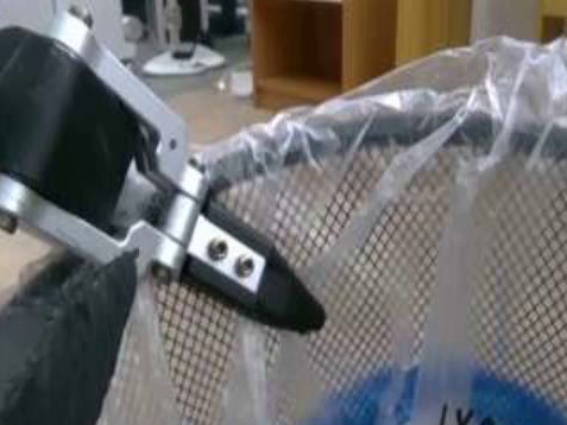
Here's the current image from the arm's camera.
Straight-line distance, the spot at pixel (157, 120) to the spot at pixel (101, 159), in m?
0.022m
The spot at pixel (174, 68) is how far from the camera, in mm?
2668mm
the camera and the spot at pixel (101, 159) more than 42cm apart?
No
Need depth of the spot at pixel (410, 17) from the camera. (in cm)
158.7cm
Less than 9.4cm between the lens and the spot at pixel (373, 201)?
No
